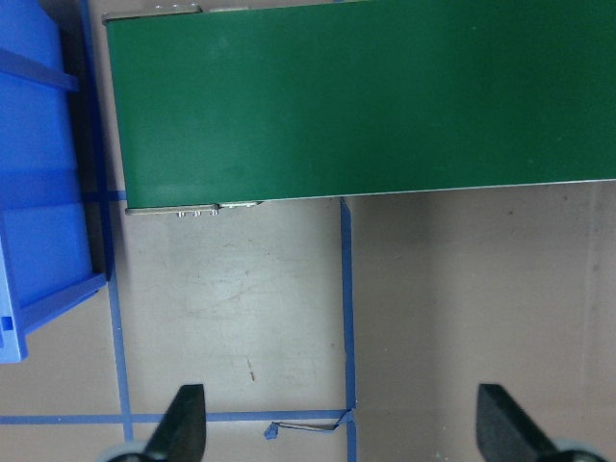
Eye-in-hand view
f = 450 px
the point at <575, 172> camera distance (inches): 14.2
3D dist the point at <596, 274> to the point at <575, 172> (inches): 5.5
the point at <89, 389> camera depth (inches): 18.7
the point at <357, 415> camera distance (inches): 18.5
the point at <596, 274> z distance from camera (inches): 17.4
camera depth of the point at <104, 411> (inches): 18.8
